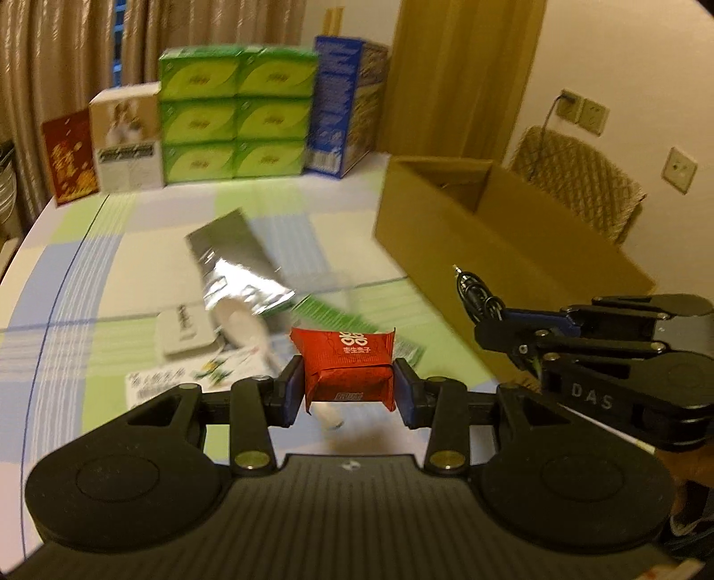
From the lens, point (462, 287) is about 8 in away.
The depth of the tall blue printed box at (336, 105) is 21 in.
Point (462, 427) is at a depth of 3 in.
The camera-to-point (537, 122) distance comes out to 33 in.
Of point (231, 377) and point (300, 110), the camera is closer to point (231, 377).
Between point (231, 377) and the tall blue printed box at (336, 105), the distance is 20 in.
